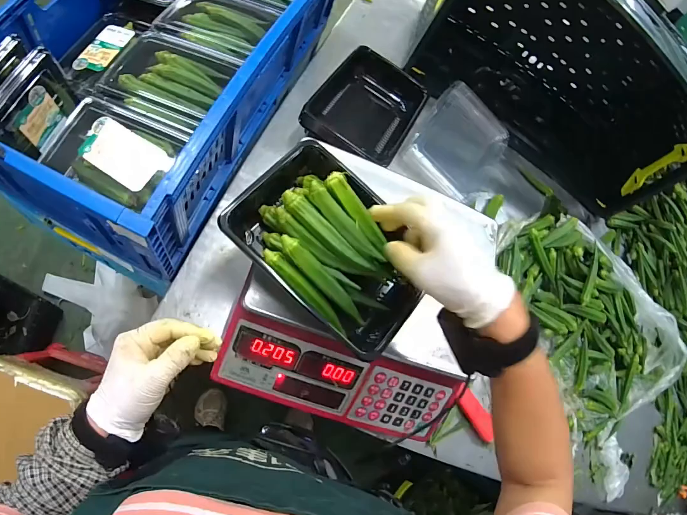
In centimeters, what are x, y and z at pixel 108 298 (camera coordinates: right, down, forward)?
(-77.0, 14.0, 110.9)

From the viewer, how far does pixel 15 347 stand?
2.800 ft

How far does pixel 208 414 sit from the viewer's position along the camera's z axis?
1.106 meters

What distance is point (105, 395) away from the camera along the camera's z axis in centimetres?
24.8

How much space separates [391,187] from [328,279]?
0.167 m

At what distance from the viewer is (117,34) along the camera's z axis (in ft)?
1.608

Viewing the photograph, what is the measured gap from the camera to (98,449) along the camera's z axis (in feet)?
0.801

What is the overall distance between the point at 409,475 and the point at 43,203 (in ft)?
4.587

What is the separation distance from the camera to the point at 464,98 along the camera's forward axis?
661 mm

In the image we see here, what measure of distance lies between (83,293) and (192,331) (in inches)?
42.47

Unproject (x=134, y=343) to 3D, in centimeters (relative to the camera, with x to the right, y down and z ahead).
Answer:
(-16.7, 7.2, 27.7)

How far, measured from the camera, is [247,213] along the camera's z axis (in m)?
0.396

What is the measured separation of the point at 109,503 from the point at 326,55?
713mm

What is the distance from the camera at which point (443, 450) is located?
52.4 centimetres

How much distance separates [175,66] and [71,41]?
0.783ft

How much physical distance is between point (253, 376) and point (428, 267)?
241mm

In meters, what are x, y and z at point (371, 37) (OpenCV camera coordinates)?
(0.074, -0.433, 0.686)

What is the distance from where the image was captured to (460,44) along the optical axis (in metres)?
0.777
